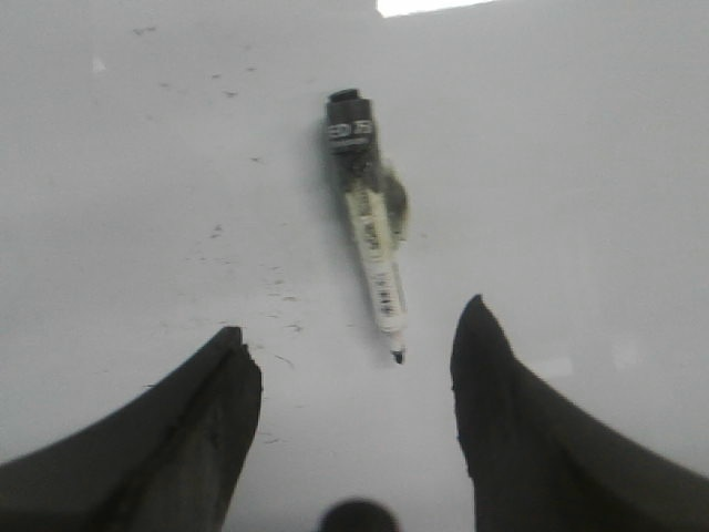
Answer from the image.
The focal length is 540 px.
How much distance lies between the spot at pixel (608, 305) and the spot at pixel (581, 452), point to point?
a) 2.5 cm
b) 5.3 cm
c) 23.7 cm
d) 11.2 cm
c
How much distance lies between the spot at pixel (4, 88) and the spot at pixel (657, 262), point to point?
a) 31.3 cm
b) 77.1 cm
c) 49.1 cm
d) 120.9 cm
a
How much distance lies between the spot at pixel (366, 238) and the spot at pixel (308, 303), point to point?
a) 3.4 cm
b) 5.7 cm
b
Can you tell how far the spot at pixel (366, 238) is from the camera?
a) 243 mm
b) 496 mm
a
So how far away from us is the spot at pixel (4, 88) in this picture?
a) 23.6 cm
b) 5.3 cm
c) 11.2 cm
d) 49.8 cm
a
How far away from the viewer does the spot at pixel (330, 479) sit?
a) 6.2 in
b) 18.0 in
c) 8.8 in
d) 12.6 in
d
